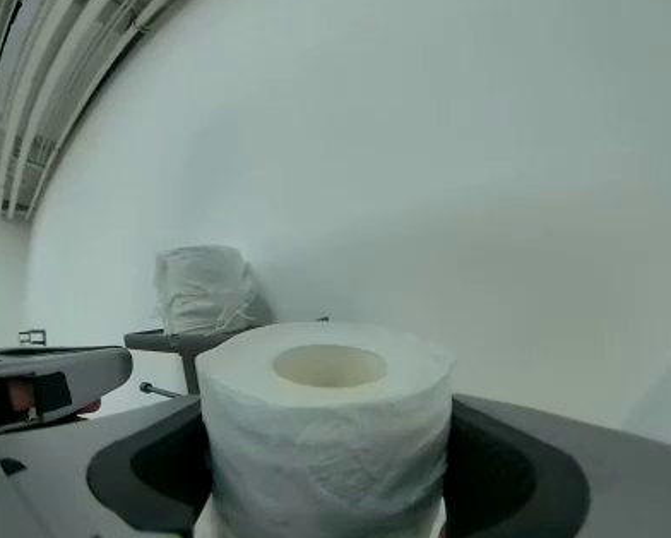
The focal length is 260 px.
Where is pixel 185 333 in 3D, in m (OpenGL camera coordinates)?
(-0.166, -0.072, -0.257)

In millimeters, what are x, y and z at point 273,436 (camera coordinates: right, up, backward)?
(-17, -45, -62)

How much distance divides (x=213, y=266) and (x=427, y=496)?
0.282 m

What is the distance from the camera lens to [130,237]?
51.3cm

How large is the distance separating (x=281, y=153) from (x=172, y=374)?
1.419 feet

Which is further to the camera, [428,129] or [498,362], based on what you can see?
[428,129]

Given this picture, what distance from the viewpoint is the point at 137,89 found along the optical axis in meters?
0.660

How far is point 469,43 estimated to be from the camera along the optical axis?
0.253 metres

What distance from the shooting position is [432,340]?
0.245 metres

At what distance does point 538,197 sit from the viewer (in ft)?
0.704

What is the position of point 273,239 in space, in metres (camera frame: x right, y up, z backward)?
(-0.083, 0.040, -0.335)

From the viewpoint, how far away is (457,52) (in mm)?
259

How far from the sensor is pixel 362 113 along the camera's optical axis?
297 mm

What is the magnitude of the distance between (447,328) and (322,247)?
0.163 metres

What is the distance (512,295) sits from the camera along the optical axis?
0.218 m

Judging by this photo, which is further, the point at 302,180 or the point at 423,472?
the point at 302,180

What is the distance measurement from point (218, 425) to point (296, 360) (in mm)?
39

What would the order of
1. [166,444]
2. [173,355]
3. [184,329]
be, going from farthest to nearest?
[173,355]
[184,329]
[166,444]

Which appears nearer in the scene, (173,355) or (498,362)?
(498,362)

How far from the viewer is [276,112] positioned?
35.7cm

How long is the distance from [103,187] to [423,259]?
96.7 centimetres

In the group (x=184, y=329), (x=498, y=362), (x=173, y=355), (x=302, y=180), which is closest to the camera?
(x=498, y=362)

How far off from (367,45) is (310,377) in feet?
1.419
